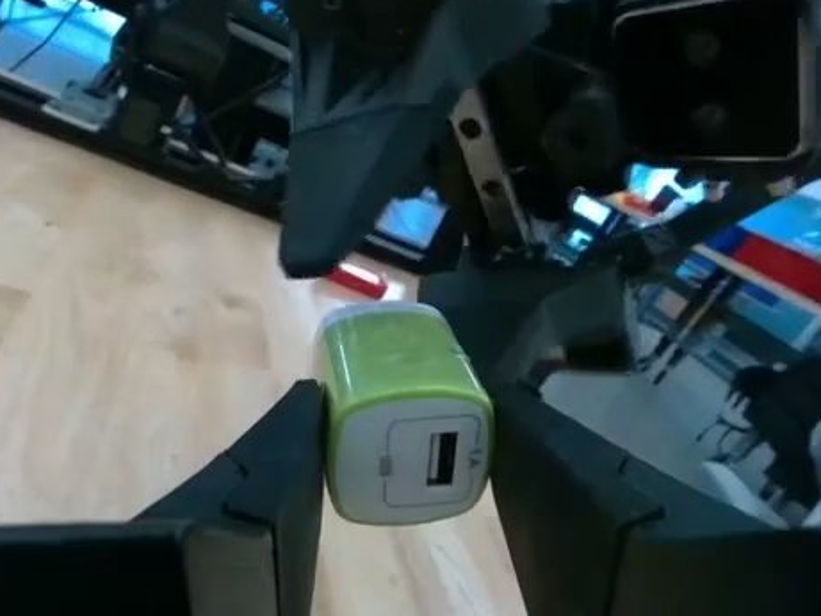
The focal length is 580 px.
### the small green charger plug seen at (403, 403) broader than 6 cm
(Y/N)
N

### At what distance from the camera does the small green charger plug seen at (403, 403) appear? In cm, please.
~8.9 cm

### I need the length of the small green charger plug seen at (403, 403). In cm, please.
~4.1 cm

